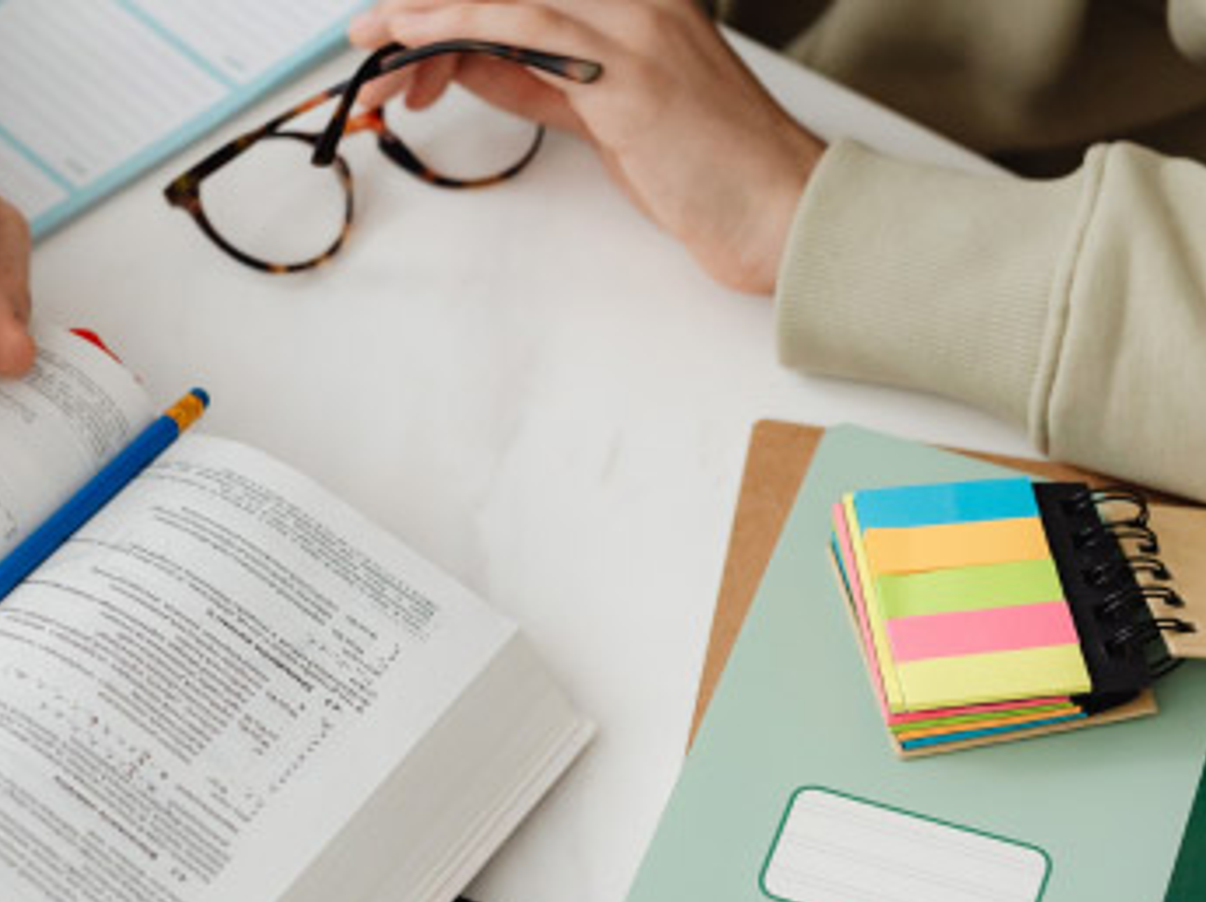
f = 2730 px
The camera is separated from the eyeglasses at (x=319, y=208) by 87.5 centimetres.
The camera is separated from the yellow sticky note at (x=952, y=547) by 74.4 centimetres.
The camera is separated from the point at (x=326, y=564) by 73.9 centimetres.
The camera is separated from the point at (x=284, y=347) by 83.7 centimetres.
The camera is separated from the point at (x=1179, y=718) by 72.9 centimetres.
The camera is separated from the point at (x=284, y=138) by 89.0 centimetres.
